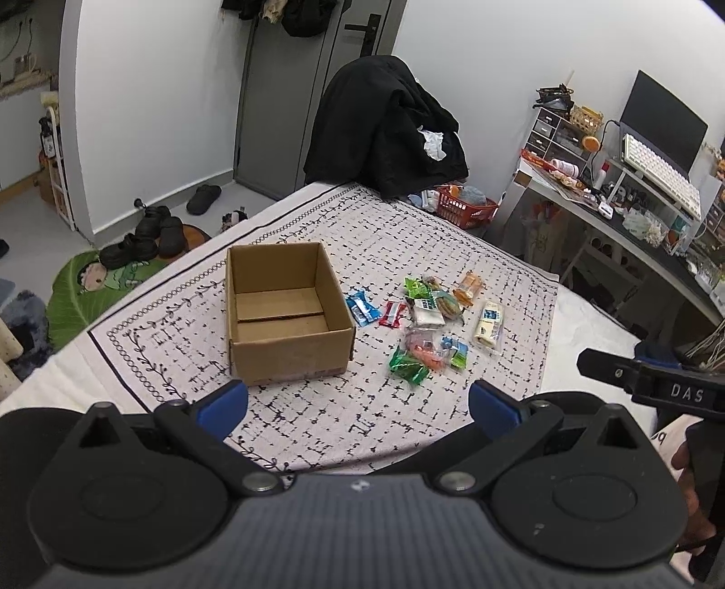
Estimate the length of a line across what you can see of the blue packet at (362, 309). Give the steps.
Actual size ≈ 6.1 cm
Opposite edges: (351, 294), (372, 322)
Apparent size = √((372 − 351)² + (322 − 294)²) = 35 px
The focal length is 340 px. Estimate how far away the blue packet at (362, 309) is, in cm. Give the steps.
Distance = focal length × actual size / apparent size = 340 × 6.1 / 35 = 59.3 cm
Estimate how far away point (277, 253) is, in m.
0.523
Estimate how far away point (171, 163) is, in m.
1.320
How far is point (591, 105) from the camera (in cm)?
79.5
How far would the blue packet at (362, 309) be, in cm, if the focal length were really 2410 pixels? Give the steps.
Distance = focal length × actual size / apparent size = 2410 × 6.1 / 35 = 420.0 cm
